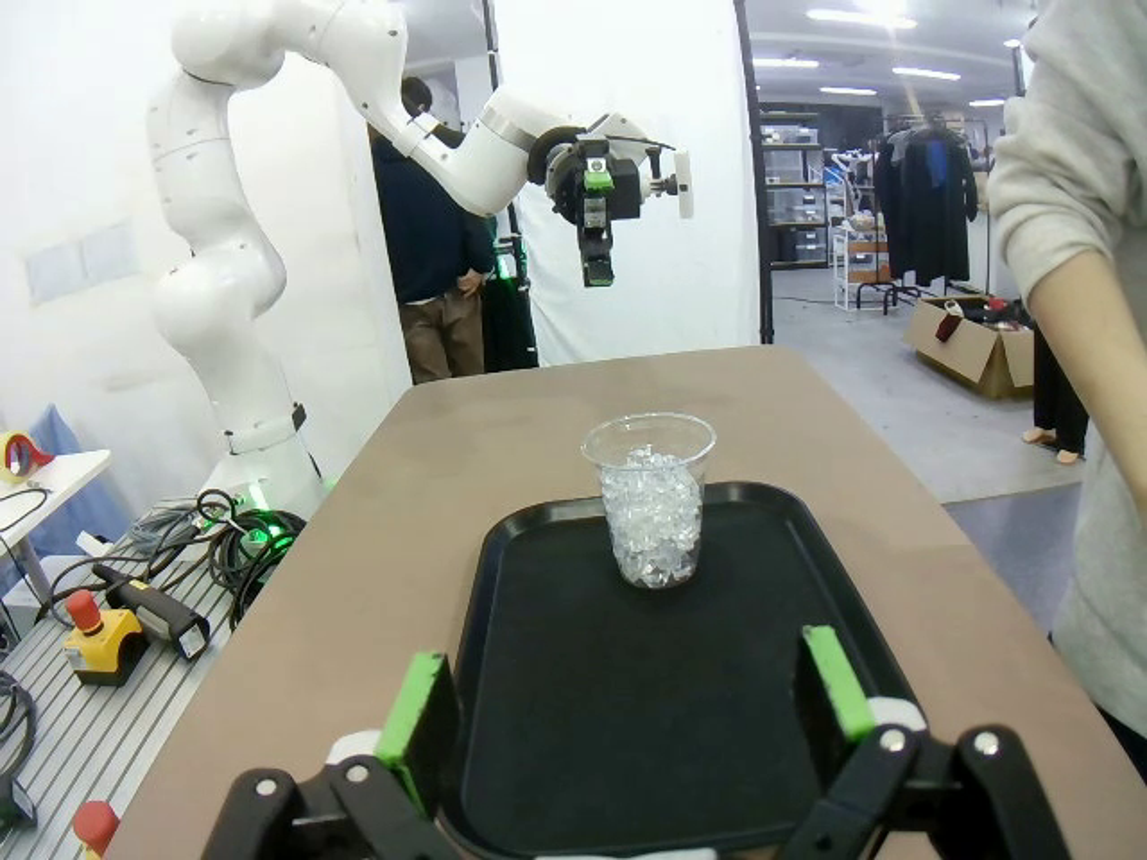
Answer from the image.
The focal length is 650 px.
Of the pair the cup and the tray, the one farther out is the cup.
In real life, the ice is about 4 in long.
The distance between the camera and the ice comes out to 16 in.
